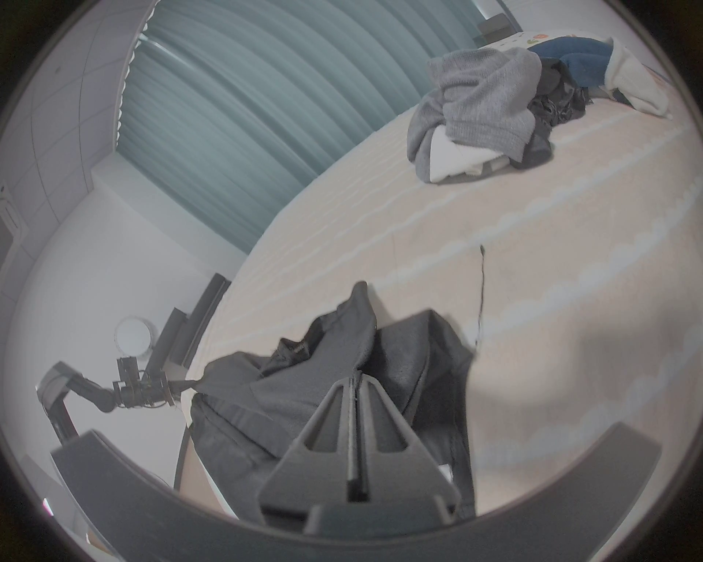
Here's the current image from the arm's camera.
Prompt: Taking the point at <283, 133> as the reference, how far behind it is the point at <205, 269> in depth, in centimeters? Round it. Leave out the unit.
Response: 85

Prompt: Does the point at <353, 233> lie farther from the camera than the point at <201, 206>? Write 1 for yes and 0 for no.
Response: 0

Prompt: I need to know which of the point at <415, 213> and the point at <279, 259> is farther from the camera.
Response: point at <279, 259>

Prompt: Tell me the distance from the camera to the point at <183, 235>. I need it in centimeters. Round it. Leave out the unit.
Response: 183

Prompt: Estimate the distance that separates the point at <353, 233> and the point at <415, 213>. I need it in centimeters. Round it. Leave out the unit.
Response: 11

